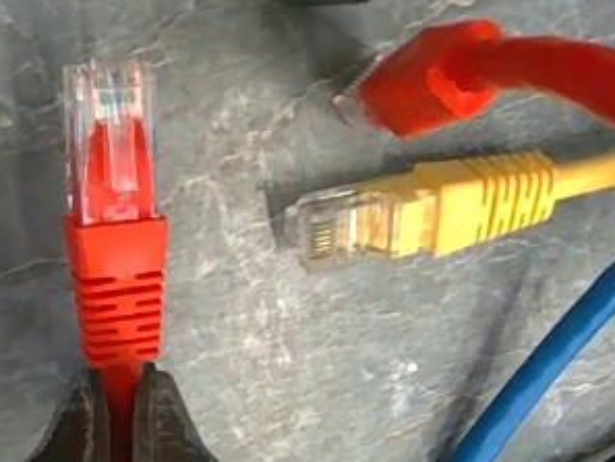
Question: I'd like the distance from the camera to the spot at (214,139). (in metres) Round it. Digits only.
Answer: 0.15

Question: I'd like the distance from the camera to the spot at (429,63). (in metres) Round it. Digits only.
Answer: 0.13

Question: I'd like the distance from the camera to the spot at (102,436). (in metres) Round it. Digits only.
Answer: 0.11

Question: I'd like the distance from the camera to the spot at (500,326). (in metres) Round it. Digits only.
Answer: 0.17

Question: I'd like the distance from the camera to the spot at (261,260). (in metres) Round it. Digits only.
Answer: 0.15

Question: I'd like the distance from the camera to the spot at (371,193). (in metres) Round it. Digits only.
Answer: 0.15

